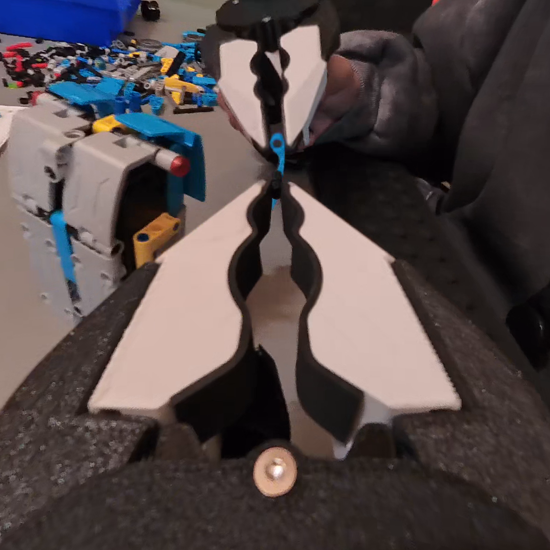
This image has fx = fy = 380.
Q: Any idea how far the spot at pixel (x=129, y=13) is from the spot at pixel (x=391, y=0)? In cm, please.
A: 108.3
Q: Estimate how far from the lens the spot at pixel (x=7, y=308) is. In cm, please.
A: 21.4
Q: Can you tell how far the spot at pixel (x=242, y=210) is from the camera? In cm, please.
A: 11.3
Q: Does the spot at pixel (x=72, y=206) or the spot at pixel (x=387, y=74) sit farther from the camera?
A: spot at pixel (x=387, y=74)
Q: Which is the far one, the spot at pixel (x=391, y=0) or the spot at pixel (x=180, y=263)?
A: spot at pixel (x=391, y=0)
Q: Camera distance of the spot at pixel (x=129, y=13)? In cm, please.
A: 50.9
